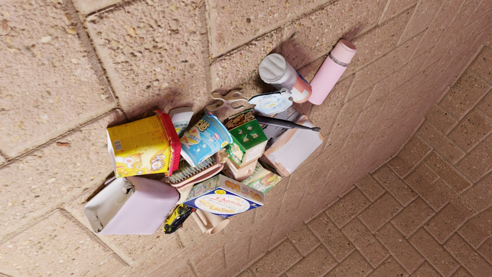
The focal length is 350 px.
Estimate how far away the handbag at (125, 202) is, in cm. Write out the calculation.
Opposite edges: (84, 206), (175, 204)
Physical size parallel to the image plane ≈ 22.1 cm
Apparent size = sqrt((175 - 84)^2 + (206 - 204)^2) = 91 px
Depth = focal length * physical size / apparent size = 350 * 22.1 / 91 = 85.0 cm
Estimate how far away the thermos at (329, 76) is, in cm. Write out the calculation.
Opposite edges: (350, 42), (309, 102)
Physical size parallel to the image plane ≈ 21.7 cm
Apparent size = sqrt((350 - 309)^2 + (102 - 42)^2) = 73 px
Depth = focal length * physical size / apparent size = 350 * 21.7 / 73 = 104.0 cm
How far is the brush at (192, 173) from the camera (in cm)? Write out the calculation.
Opposite edges: (167, 181), (221, 161)
Physical size parallel to the image plane ≈ 14.6 cm
Apparent size = sqrt((221 - 167)^2 + (181 - 161)^2) = 58 px
Depth = focal length * physical size / apparent size = 350 * 14.6 / 58 = 88.1 cm
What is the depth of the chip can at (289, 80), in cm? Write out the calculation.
Opposite edges: (263, 59), (306, 101)
Physical size parallel to the image plane ≈ 15.6 cm
Apparent size = sqrt((306 - 263)^2 + (101 - 59)^2) = 60 px
Depth = focal length * physical size / apparent size = 350 * 15.6 / 60 = 91.0 cm
